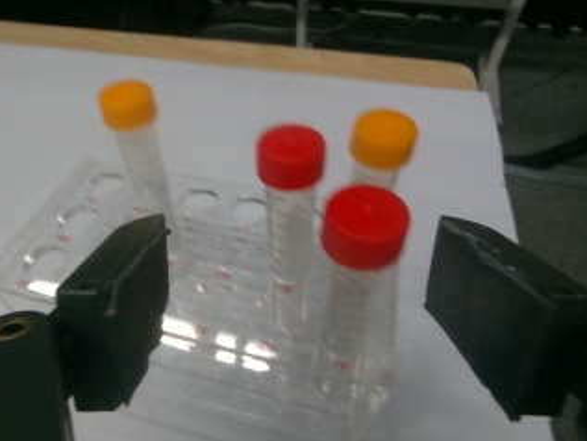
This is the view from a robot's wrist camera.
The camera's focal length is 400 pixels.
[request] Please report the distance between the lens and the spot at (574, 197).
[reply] 1171 mm
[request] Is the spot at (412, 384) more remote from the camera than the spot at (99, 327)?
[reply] yep
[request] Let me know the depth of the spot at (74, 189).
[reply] 181 mm
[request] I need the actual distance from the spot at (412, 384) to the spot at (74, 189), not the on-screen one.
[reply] 186 mm
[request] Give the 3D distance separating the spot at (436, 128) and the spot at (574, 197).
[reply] 1057 mm
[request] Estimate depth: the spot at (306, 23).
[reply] 1618 mm
